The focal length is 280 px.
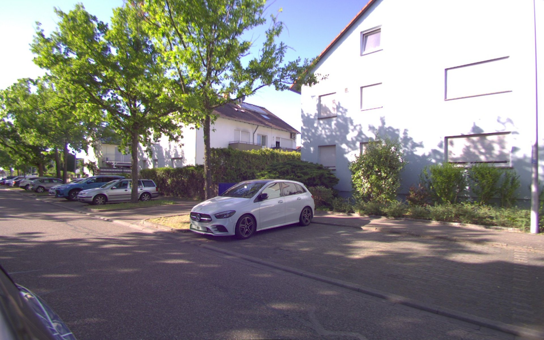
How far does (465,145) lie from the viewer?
11.2 metres

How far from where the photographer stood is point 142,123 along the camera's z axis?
15501mm

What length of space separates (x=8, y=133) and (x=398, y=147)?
44.6m

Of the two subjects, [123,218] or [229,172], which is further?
[229,172]

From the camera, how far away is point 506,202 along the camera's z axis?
984cm

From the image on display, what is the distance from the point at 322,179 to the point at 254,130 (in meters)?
16.7

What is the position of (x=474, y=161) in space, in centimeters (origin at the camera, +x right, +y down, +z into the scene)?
(810, -27, 1106)

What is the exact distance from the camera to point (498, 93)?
1051 centimetres

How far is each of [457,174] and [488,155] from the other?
1.66 meters

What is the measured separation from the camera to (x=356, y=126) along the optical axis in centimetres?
1411

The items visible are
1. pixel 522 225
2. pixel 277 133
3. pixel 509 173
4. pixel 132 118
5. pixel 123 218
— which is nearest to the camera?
pixel 522 225

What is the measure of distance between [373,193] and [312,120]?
5.86 m

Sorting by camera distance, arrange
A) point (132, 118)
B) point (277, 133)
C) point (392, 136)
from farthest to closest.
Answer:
point (277, 133)
point (132, 118)
point (392, 136)

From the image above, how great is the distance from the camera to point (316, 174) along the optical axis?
42.9 feet

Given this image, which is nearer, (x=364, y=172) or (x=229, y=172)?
(x=364, y=172)

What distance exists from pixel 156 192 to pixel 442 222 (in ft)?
51.0

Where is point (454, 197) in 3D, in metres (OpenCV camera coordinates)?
(7.40, 1.09, 11.18)

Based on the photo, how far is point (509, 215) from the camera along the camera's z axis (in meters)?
8.08

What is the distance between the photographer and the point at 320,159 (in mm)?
15534

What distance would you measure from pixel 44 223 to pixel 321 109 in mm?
13119

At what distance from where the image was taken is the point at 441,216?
9.27 metres

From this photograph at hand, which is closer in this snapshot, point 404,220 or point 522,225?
point 522,225

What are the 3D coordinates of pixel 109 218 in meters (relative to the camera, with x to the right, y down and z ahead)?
(-6.35, 1.92, 11.32)
